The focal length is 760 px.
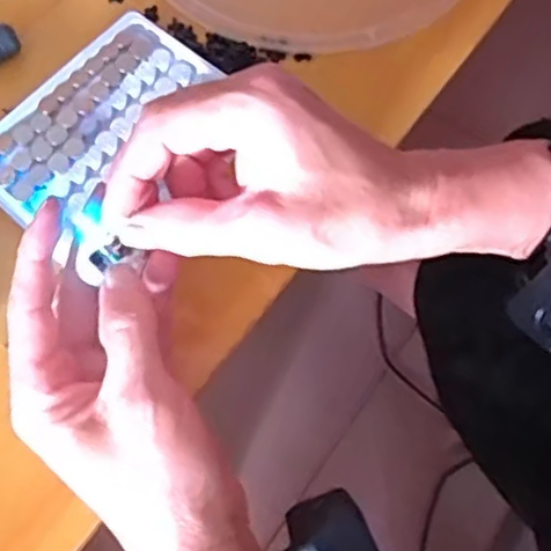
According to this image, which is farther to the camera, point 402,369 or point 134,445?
point 402,369

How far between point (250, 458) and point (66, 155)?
527mm

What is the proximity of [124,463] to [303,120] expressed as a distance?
0.145 m

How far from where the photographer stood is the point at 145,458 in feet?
0.952

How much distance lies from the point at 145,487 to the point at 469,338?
37.3 cm

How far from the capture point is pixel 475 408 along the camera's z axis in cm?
66.2

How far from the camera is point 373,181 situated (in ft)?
0.995

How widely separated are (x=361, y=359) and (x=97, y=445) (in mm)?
610

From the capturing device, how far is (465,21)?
0.467m

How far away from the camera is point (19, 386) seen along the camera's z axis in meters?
0.301

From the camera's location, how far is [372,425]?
866mm

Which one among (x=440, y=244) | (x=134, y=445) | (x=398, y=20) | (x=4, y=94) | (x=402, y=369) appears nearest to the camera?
(x=134, y=445)

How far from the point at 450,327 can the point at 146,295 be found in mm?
357

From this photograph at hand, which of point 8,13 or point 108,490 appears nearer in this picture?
point 108,490

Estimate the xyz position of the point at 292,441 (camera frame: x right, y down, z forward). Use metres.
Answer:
(0.014, 0.173, 0.846)

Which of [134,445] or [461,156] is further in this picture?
[461,156]

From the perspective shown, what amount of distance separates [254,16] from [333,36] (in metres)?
0.049

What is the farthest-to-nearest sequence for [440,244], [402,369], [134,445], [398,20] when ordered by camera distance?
1. [402,369]
2. [398,20]
3. [440,244]
4. [134,445]

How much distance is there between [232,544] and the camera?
30.8cm

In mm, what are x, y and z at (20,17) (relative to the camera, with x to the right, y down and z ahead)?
(-154, -156, 429)

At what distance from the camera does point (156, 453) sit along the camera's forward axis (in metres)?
0.290

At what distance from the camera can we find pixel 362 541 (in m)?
0.326

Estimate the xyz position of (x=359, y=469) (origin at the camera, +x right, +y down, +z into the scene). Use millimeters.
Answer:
(83, 199, 850)
